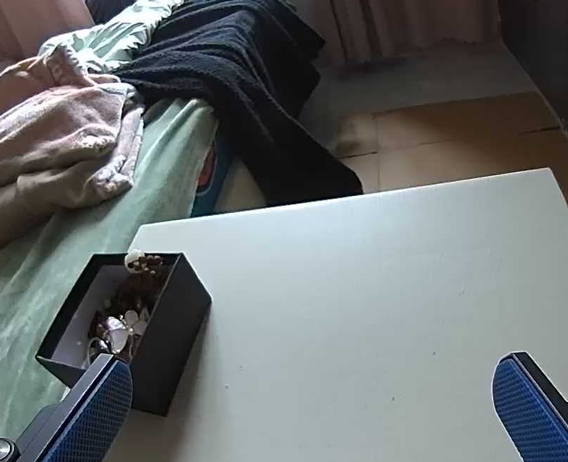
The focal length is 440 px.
From the spot at pixel column 240, row 85 to the box near column 163, row 348 it is 66.0cm.
The distance from the camera to the spot at pixel column 2, row 281 exceeds that to the box near column 163, row 348 by 20.8cm.
The vector from the spot at pixel column 185, row 24 to the spot at pixel column 563, row 361 has a length of 124.1cm.
Going straight from the spot at pixel column 434, row 3 to the spot at pixel column 2, row 281 covers 161.3cm.
Looking through the camera, the spot at pixel column 434, row 3 is about 142.1cm away.
The distance between the camera and the spot at pixel column 240, row 85 comes out to 84.6cm.
